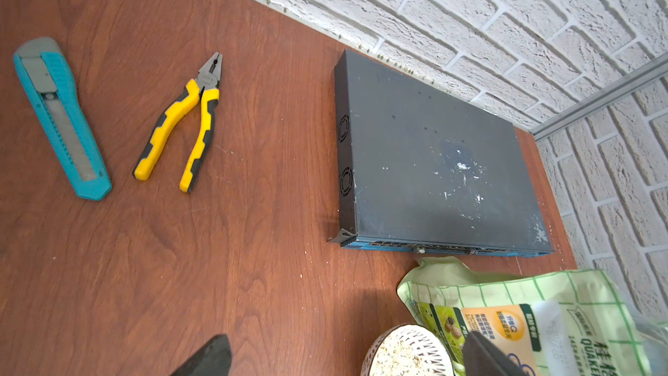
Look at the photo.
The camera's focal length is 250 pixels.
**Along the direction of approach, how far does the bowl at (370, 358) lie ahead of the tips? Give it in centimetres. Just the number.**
8.7

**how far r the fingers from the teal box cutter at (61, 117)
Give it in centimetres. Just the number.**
31.9

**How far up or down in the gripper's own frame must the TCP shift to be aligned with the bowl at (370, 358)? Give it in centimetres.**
down 14.7

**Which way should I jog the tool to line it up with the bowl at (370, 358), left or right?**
right

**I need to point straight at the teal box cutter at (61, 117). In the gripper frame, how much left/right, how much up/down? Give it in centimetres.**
left 26.3, up 4.9

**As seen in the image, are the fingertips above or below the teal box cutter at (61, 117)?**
below

